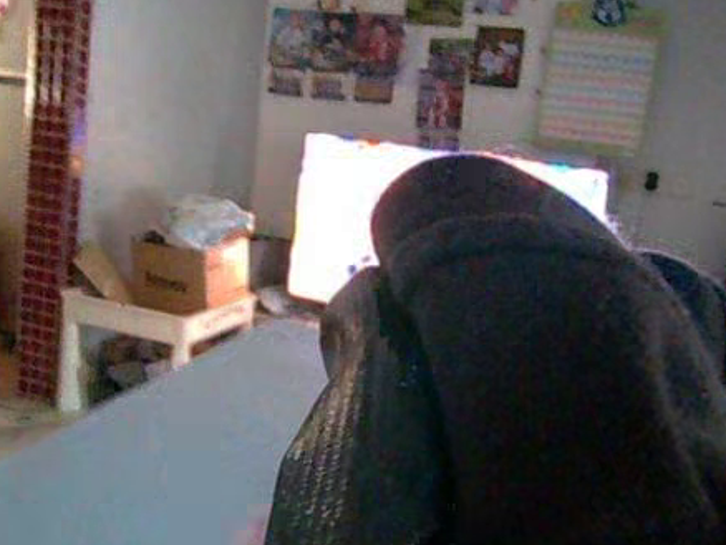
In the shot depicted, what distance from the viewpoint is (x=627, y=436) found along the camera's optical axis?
2.36 inches

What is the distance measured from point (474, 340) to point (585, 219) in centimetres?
2.9

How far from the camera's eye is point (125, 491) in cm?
39.2

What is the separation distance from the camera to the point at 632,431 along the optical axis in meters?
0.060

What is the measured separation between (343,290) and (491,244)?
2.4cm

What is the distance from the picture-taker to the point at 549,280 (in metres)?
0.068

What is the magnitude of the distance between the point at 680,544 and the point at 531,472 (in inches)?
0.53

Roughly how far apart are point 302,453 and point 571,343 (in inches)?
1.09

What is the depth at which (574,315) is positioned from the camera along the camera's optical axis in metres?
0.066

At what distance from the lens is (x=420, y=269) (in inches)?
3.00

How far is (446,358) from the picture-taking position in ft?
0.223

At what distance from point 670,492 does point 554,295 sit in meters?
0.021

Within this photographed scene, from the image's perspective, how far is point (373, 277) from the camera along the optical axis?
0.273 ft

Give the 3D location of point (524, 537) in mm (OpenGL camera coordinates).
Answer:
(14, -23, -58)

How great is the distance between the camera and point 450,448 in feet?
0.208

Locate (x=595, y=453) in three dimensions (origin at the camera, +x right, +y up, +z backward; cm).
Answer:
(2.1, -1.6, -5.9)

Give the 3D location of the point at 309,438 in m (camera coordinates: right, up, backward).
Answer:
(-0.005, -0.016, -0.066)
